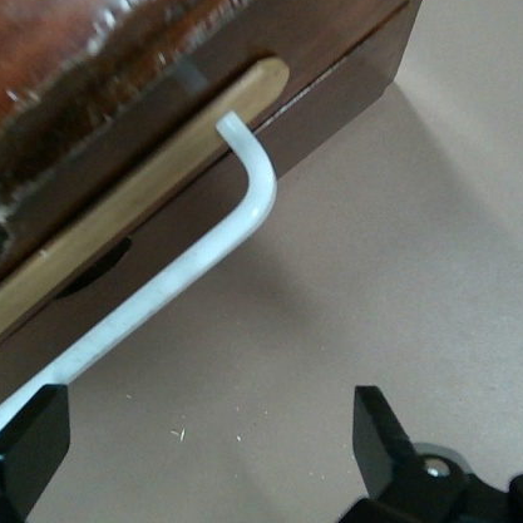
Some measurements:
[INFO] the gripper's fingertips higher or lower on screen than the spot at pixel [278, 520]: higher
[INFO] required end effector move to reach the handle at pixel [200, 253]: 0cm to the left, then 6cm up, then 2cm back
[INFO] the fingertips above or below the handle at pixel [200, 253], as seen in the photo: below
